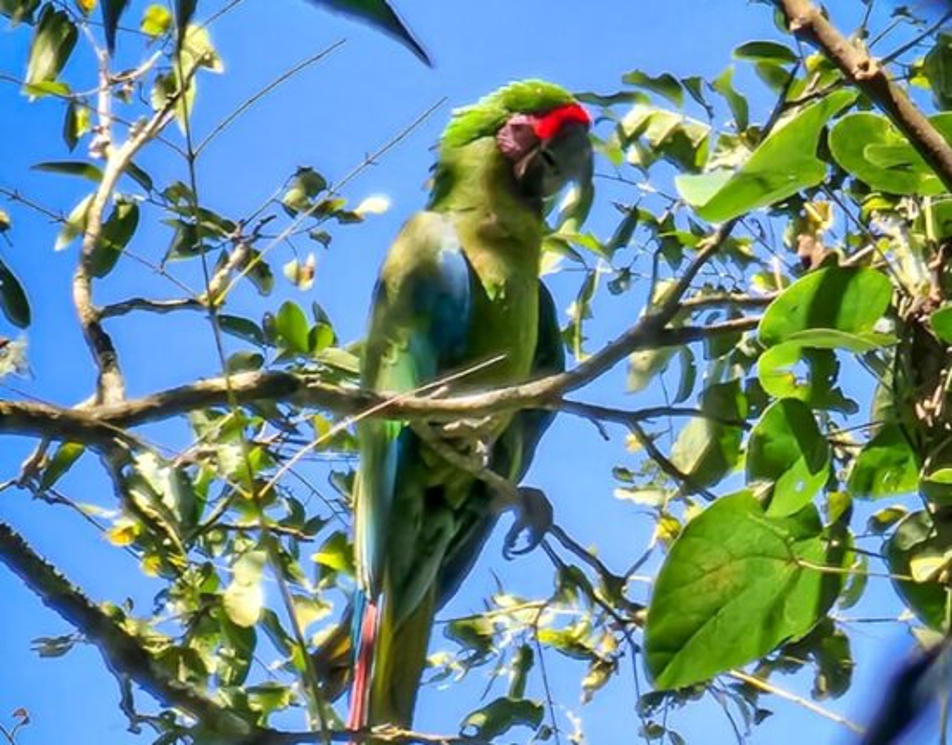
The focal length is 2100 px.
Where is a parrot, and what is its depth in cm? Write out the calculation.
Pixel: (467, 344)
Endpoints: (368, 723), (529, 80)
Span in pixels = sqrt((529 - 368)^2 + (723 - 80)^2) = 663 px
Real span ≈ 62.0 cm
Distance = focal length * real span / span in pixels = 2100 * 62.0 / 663 = 196.4 cm
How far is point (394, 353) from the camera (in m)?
1.93
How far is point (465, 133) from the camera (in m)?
2.21
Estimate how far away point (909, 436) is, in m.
1.22
